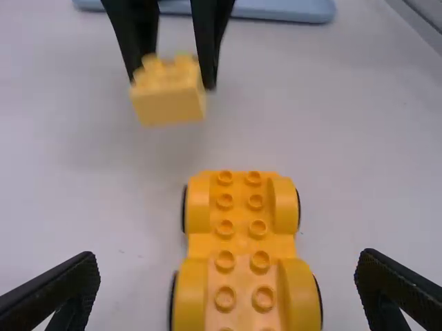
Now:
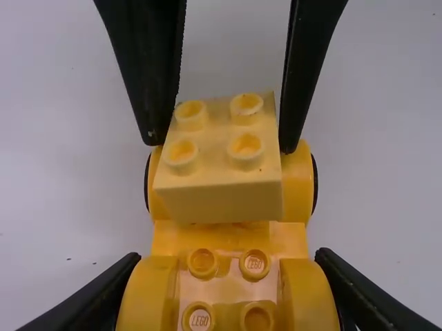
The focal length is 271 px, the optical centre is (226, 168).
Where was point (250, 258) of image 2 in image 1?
[257, 256]
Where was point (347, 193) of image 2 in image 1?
[332, 227]
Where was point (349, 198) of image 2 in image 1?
[333, 231]
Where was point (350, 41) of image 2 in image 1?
[342, 117]
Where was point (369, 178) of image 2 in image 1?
[349, 218]
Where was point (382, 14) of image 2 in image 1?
[369, 99]
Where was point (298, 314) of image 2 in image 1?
[289, 286]
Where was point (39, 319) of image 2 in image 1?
on the gripper
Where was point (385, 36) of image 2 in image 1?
[369, 116]
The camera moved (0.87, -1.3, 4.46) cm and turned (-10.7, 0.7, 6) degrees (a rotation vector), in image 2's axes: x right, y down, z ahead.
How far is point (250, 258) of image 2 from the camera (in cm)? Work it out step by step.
In image 1: (257, 256)
Lens distortion: small
Without the rotation = (257, 256) rotated by (10.7, -0.7, -6) degrees = (259, 199)
Shift in y = 199 - 258 = -59 px
Pixels from centre = 199 - 168 = 31 px
Depth = (focal length * move down - pixels from centre * move ahead) / shift = (271 * (-1.3) - 31 * 4.46) / (-59) = (-352.3 - 138.26) / (-59) = -490.56 / (-59) = 8.3 cm
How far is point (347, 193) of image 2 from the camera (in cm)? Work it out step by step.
In image 1: (332, 227)
Lens distortion: small
Without the rotation = (332, 227) rotated by (10.7, -0.7, -6) degrees = (329, 165)
Shift in y = 165 - 193 = -28 px
Pixels from centre = 165 - 168 = -3 px
Depth = (focal length * move down - pixels from centre * move ahead) / shift = (271 * (-1.3) - (-3) * 4.46) / (-28) = (-352.3 - (-13.38)) / (-28) = -338.92 / (-28) = 12.1 cm
